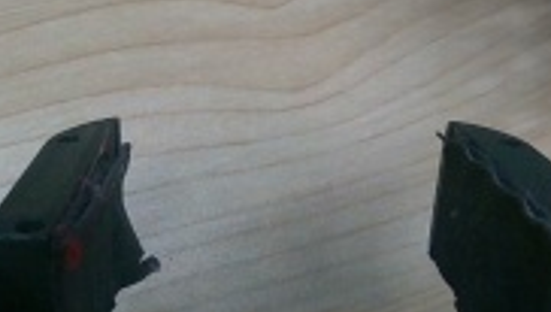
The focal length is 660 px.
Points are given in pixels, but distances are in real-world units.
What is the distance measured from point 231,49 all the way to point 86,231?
0.269ft

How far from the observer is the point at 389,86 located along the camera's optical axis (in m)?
0.15

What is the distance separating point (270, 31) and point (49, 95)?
0.174 feet

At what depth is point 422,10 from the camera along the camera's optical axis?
16.2cm

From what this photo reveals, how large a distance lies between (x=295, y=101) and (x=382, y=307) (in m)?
0.05

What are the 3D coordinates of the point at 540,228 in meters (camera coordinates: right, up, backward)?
(0.031, -0.008, -0.079)

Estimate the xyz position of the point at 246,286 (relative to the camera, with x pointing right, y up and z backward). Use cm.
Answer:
(-0.6, -2.4, -12.4)

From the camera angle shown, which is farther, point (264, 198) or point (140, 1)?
point (140, 1)

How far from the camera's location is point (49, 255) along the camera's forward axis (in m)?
0.07

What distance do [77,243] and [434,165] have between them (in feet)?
0.29

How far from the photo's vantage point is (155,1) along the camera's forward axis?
0.16 metres

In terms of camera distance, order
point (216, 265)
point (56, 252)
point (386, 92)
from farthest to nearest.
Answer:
point (386, 92), point (216, 265), point (56, 252)

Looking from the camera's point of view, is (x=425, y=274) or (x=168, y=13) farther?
(x=168, y=13)

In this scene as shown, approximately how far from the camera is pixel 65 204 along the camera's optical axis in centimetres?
7.6

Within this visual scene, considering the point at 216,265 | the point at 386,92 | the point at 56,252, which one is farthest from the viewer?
the point at 386,92

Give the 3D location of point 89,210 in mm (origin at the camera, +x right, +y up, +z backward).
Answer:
(-23, -7, -79)

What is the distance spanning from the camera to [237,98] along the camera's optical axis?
14.5 cm

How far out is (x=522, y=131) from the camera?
0.15 meters

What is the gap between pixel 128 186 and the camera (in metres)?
0.13

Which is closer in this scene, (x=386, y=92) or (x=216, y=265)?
(x=216, y=265)

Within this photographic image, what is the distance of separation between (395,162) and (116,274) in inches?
2.72

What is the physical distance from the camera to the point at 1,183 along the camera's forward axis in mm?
131
